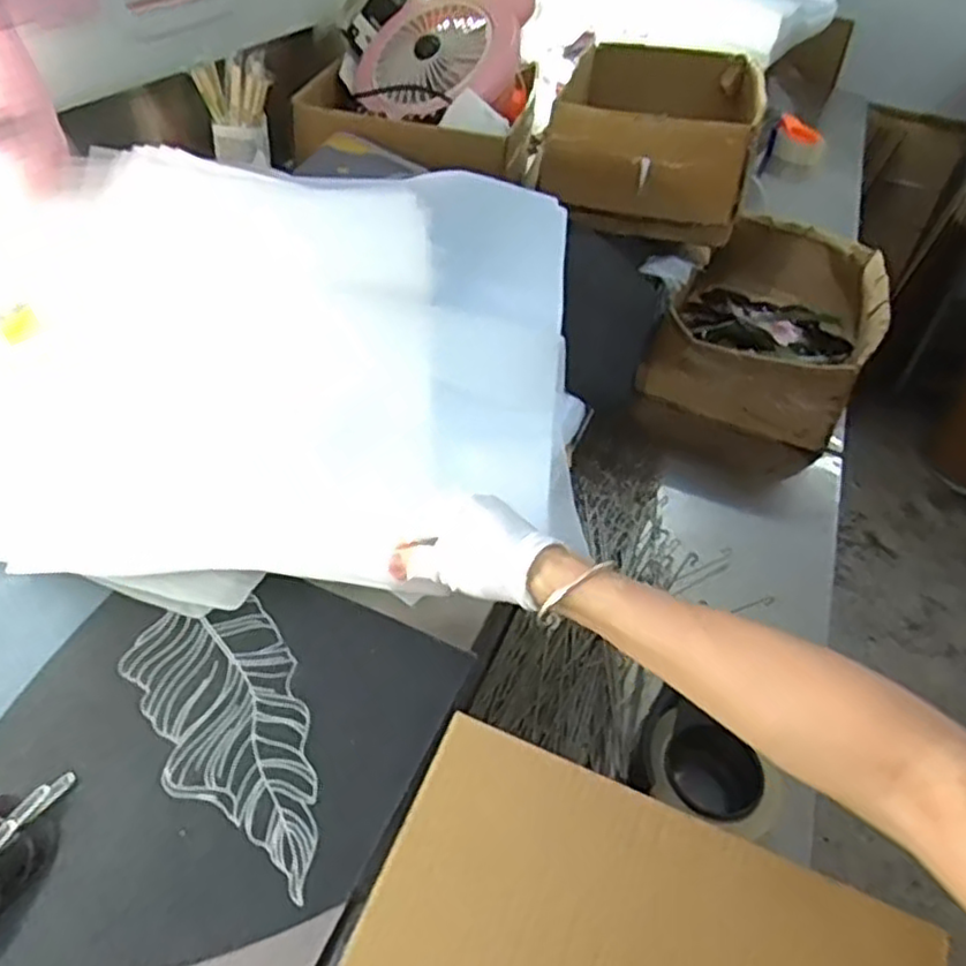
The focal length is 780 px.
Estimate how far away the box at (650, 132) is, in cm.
109.6
